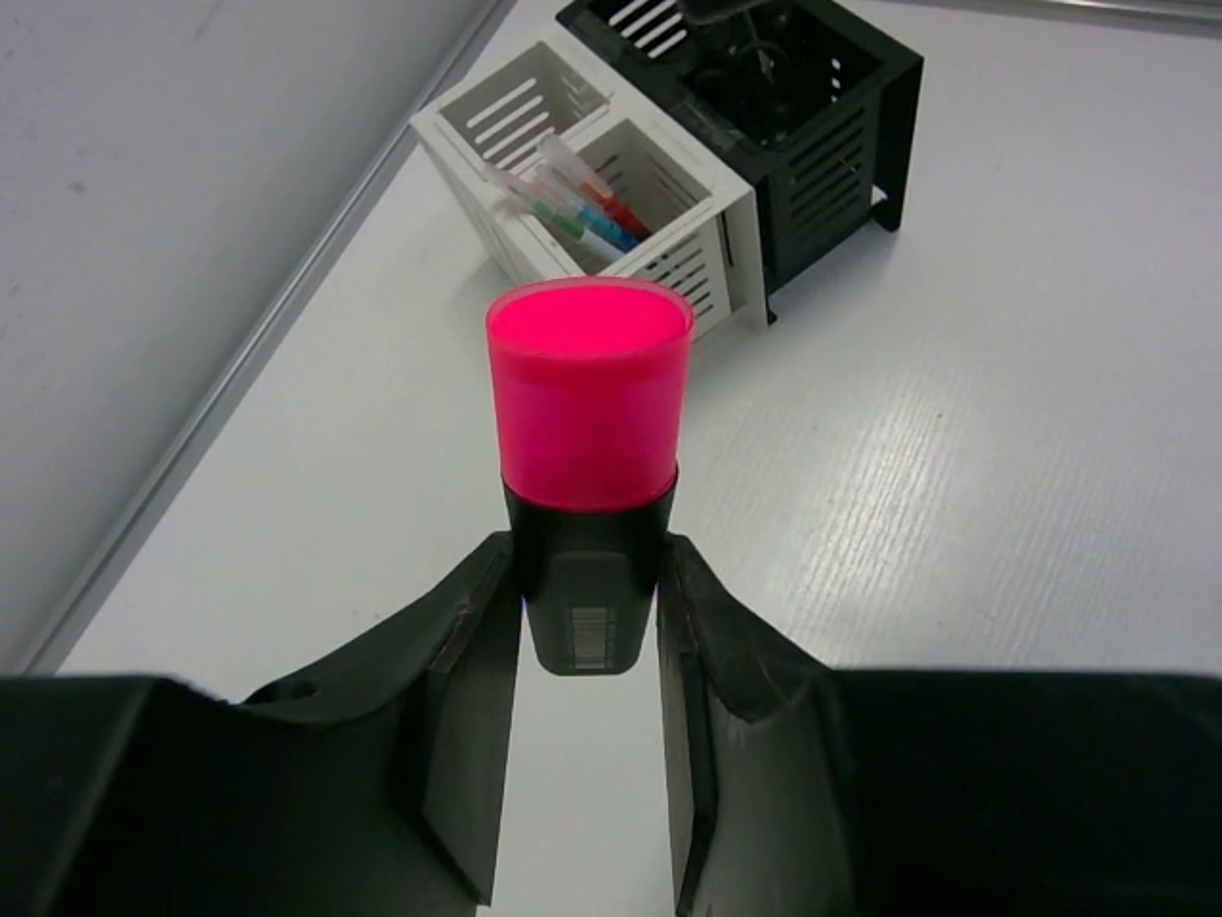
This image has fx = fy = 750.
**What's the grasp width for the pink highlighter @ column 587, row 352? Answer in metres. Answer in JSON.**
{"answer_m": 0.025}

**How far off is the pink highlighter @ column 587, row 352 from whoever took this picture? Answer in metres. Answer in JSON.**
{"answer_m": 0.087}

